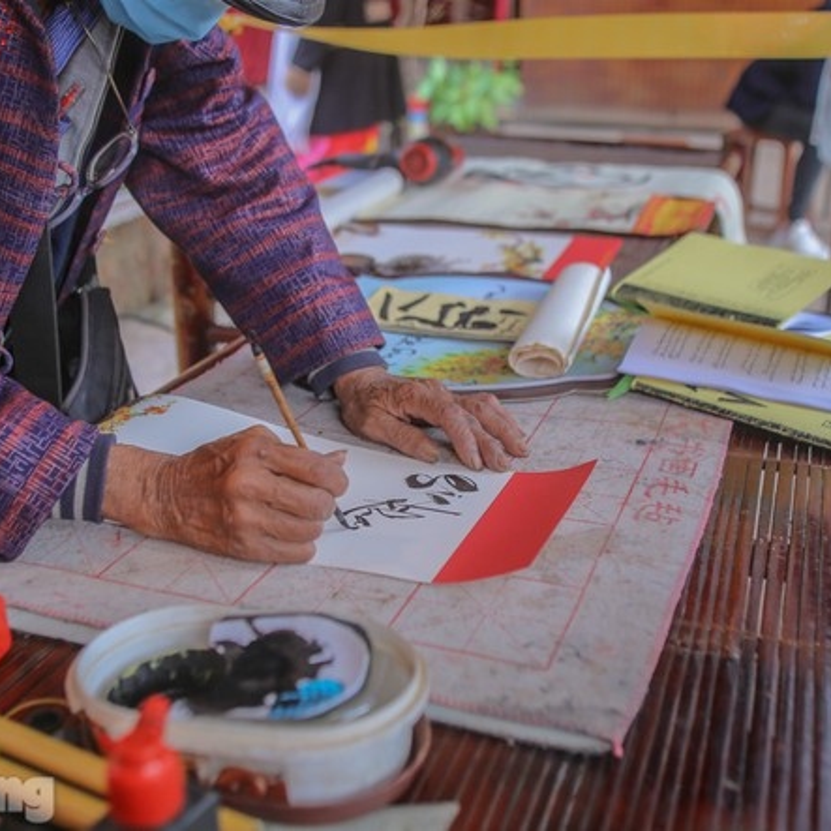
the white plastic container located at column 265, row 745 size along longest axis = 0.19 m.
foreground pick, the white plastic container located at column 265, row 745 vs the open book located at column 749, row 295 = The white plastic container.
